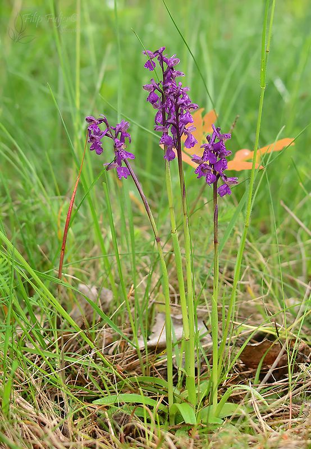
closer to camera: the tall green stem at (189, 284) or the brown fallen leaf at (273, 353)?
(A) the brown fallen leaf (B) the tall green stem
B
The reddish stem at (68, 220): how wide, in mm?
2 mm
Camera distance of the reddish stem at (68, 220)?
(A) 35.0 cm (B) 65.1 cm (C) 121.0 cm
A
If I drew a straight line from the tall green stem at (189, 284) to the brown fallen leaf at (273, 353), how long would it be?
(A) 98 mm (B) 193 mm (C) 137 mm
A
